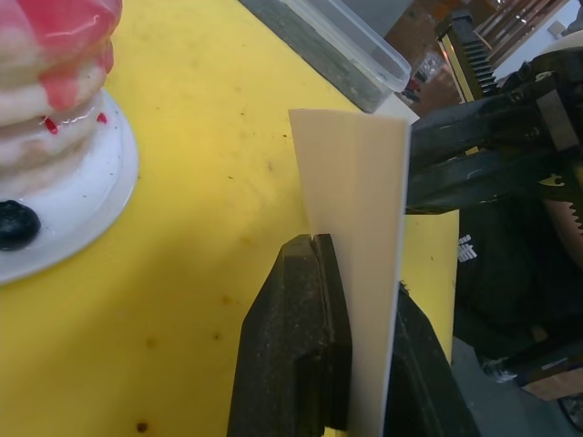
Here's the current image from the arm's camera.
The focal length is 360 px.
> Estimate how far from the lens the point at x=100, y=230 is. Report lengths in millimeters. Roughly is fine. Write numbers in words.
One hundred twenty millimetres.
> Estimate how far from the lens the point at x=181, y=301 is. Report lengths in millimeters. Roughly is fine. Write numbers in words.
One hundred twenty-nine millimetres.
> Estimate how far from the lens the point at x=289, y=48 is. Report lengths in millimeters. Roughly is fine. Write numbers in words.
Three hundred sixty-five millimetres.
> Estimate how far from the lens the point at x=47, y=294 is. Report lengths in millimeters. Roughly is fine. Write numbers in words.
One hundred six millimetres.
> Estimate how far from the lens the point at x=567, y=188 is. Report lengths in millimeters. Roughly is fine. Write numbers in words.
One hundred twenty-four millimetres.
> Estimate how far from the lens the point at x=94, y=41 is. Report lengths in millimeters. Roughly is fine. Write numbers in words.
One hundred three millimetres.
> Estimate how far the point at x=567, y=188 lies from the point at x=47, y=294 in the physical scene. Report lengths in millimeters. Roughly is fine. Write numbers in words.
One hundred seventy-two millimetres.
